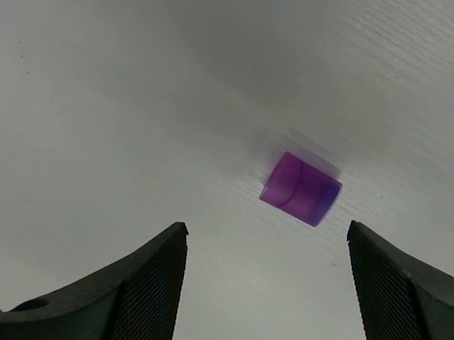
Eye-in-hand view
Would you mind estimating how wide the stubby purple pen cap at (298, 189) is? approximately 1.3 in
